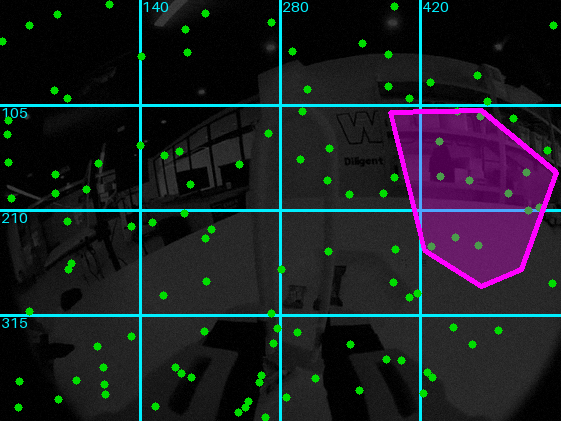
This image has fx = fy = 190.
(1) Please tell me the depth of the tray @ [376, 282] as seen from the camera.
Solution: 23.4 cm
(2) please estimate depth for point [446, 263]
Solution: 23.9 cm
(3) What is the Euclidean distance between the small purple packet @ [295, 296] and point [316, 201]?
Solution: 67.4 cm
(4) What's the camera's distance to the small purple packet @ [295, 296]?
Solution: 23.1 cm
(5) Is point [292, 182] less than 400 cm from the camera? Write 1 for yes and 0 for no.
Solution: 1
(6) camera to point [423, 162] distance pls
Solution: 149.9 cm
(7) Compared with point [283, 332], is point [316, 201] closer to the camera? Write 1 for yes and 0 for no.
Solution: 0
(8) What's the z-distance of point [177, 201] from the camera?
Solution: 218.3 cm
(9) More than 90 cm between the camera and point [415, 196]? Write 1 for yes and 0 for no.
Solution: 1
